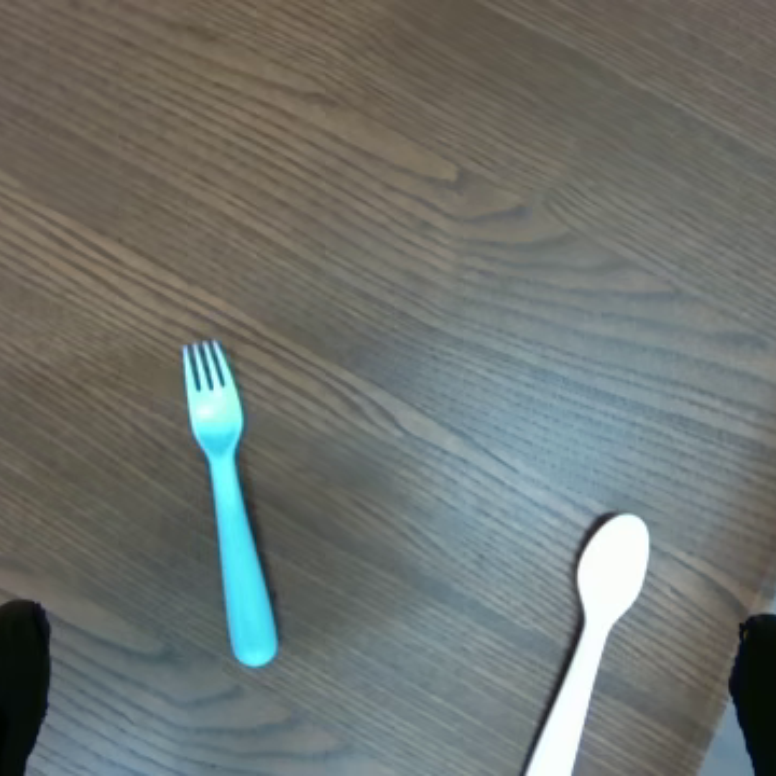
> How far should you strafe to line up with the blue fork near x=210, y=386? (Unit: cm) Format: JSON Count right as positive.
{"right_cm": -9.2}
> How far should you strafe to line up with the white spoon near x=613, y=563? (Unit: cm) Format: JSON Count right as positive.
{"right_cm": 10.8}
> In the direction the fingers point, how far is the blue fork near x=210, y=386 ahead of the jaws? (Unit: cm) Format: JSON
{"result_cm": 23.9}
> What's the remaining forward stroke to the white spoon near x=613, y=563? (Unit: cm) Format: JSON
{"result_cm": 20.3}
